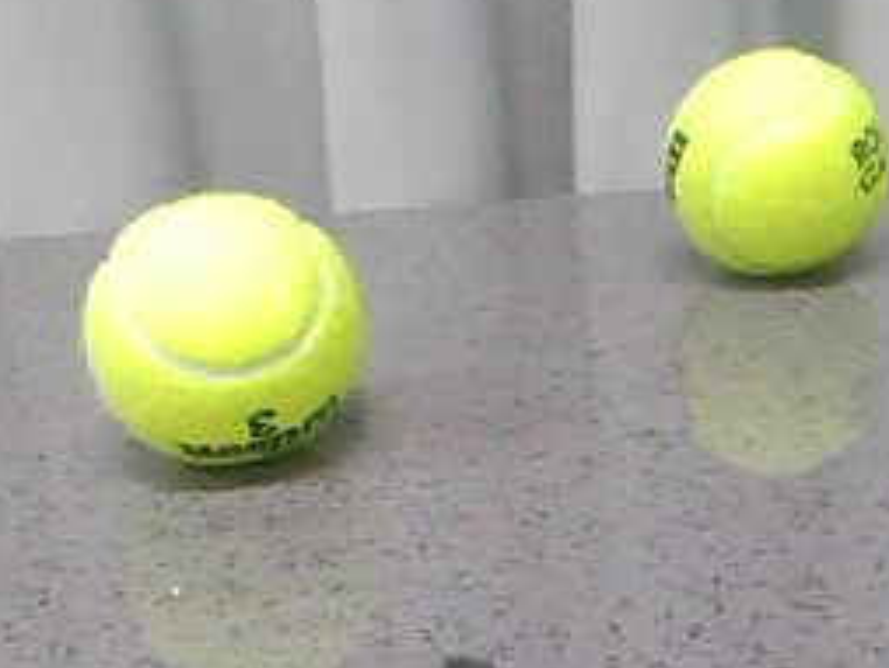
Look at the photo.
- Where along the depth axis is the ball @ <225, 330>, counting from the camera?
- 396 millimeters
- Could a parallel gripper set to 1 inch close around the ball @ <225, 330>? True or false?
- false
